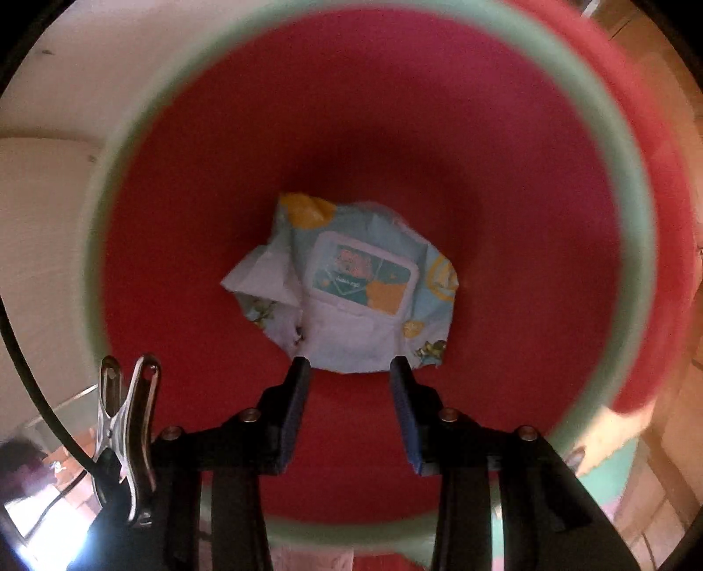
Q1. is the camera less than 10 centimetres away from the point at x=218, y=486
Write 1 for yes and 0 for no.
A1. 1

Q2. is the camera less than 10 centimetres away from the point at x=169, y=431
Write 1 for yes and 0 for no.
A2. 1

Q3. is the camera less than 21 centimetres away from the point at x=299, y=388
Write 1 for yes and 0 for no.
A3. 1

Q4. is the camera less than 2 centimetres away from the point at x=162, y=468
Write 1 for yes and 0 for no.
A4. 0

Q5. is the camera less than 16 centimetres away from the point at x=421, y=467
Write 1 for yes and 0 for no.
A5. 1

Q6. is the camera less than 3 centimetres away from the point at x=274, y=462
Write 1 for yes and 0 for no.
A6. 0

